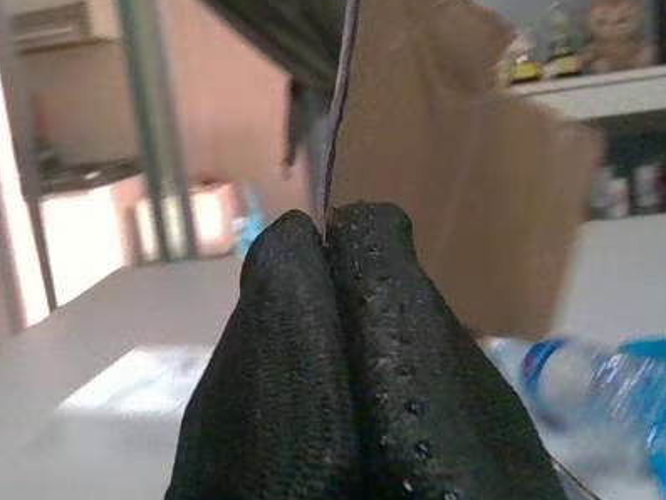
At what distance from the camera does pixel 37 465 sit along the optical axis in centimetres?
43.1

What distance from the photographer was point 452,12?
6.36 inches

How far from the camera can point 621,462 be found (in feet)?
1.196

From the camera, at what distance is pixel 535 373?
0.396 metres

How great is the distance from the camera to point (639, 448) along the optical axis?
0.366 metres

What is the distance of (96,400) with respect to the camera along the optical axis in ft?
1.611

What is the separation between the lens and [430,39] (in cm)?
16.0

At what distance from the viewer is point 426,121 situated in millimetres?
174

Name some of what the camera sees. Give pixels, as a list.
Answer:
- cardboard (437, 146)
